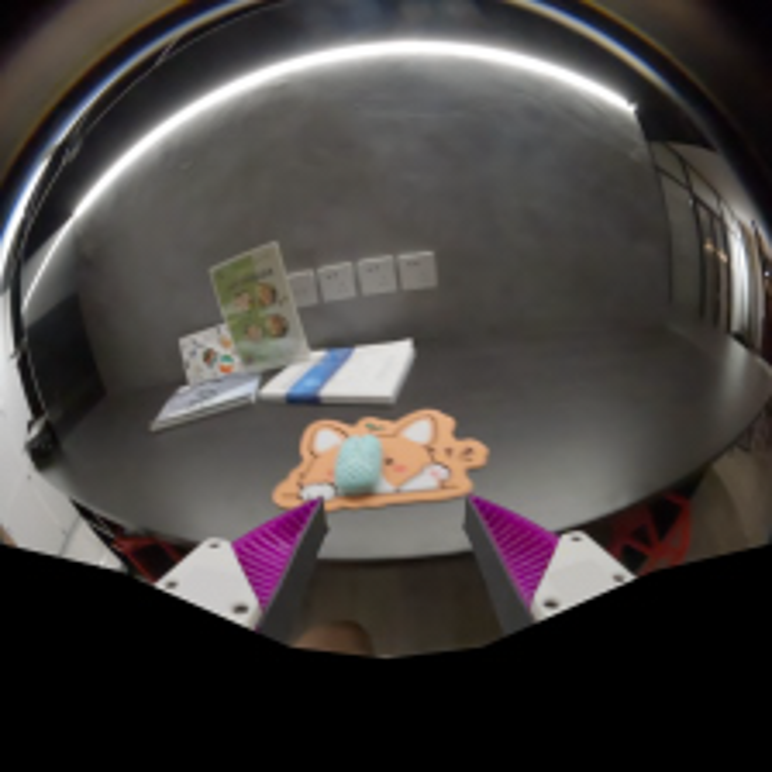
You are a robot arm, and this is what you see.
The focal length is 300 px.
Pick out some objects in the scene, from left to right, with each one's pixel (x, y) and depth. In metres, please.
1. white booklet: [208, 356], 0.782 m
2. white booklet: [236, 391], 0.668 m
3. white wall socket: [305, 287], 0.742 m
4. white wall socket: [336, 280], 0.734 m
5. light blue yarn ball: [360, 463], 0.352 m
6. white booklet: [370, 373], 0.611 m
7. white wall socket: [377, 277], 0.730 m
8. white wall socket: [418, 270], 0.717 m
9. orange cartoon cat placemat: [422, 453], 0.405 m

